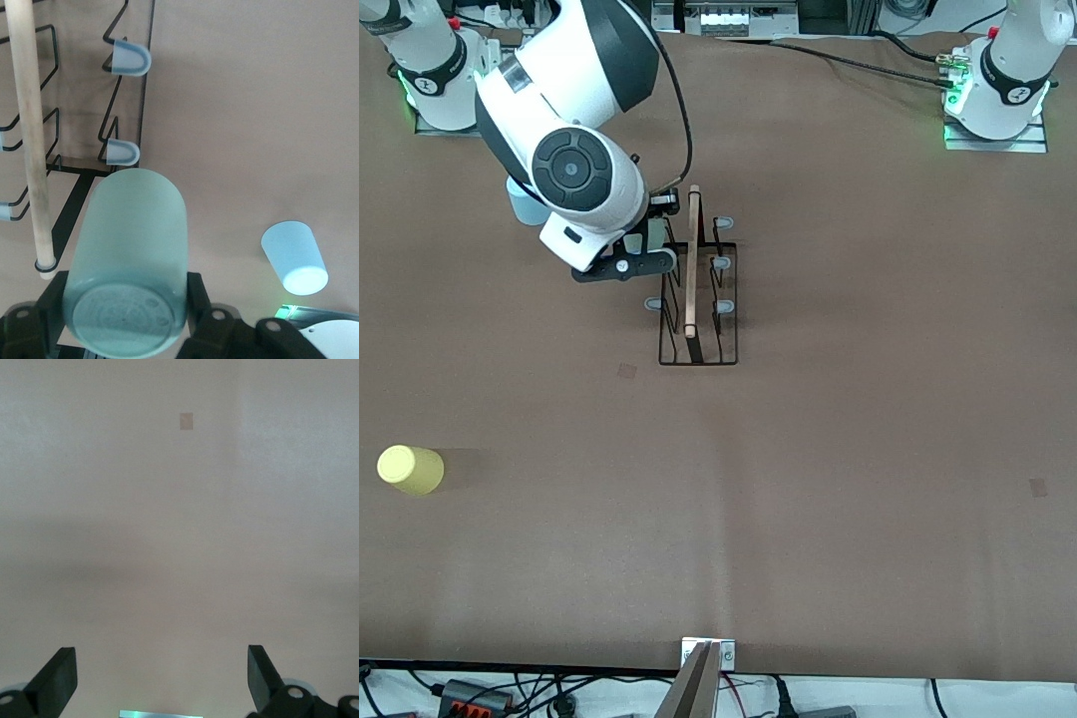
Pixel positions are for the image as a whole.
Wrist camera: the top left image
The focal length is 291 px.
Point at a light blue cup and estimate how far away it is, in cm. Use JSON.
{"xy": [295, 256], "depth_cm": 38.6}
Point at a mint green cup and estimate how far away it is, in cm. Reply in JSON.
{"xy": [130, 253], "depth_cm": 13.2}
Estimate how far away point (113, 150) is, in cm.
21.7
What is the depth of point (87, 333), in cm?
13.3
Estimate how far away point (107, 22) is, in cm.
30.4
